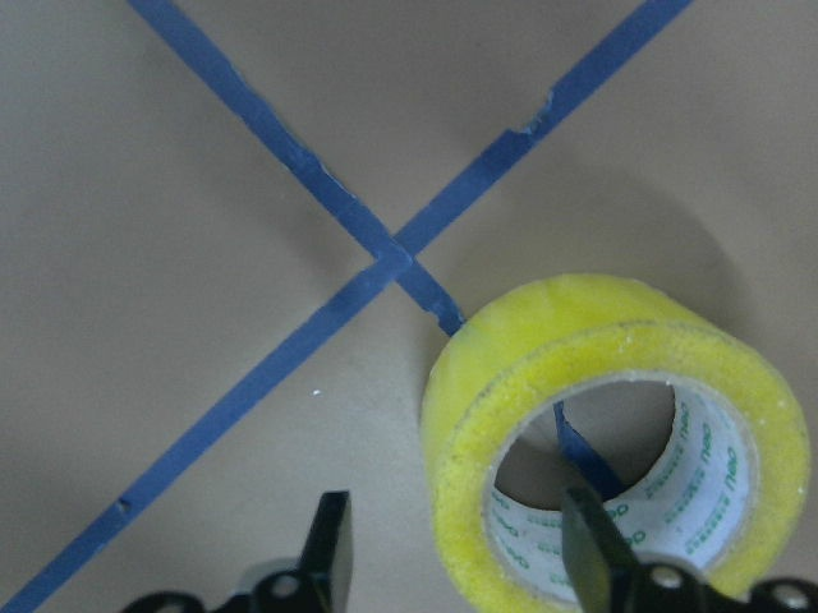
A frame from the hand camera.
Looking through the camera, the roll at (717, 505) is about 18.9 cm away.
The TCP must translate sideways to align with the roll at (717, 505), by 8.6 cm to the right.
